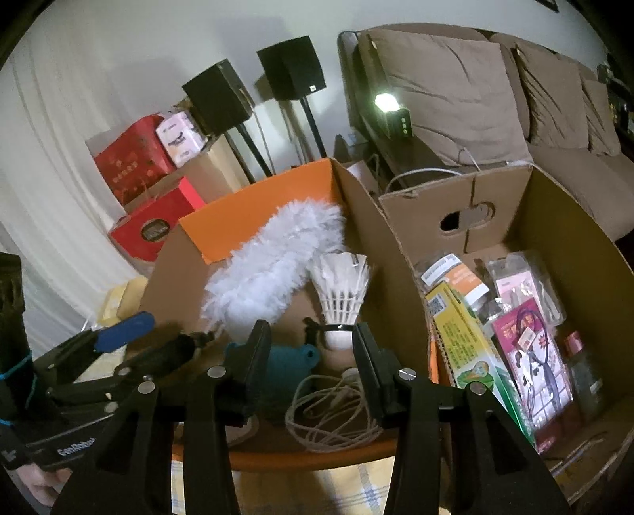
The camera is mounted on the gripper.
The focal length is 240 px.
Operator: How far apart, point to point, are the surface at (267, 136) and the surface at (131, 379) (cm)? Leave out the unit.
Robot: 104.5
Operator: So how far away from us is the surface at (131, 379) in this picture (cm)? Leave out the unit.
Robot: 9.0
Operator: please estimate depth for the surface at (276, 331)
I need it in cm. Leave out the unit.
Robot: 25.1
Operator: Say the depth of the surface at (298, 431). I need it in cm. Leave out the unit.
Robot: 17.2
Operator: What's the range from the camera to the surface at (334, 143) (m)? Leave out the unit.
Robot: 0.989
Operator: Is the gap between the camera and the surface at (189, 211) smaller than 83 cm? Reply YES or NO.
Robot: YES
